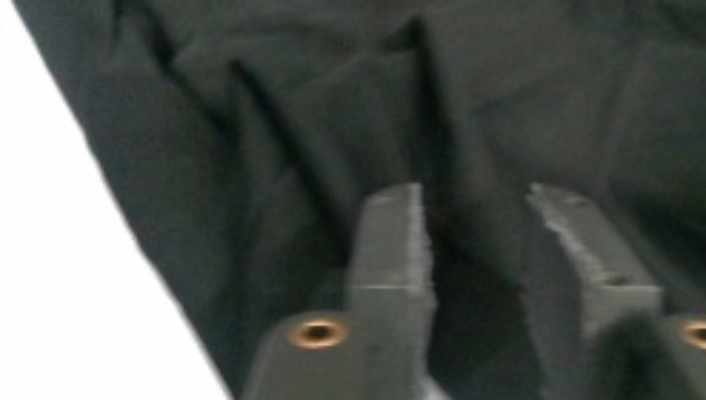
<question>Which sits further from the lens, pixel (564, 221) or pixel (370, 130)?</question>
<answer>Pixel (370, 130)</answer>
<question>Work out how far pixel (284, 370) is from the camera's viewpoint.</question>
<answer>~64 mm</answer>
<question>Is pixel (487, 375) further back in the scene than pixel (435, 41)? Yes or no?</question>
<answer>No</answer>
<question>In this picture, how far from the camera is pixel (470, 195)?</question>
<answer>~134 mm</answer>
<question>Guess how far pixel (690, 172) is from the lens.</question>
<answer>~152 mm</answer>
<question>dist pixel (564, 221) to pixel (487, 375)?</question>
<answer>~37 mm</answer>
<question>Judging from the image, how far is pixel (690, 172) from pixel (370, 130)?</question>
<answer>~84 mm</answer>
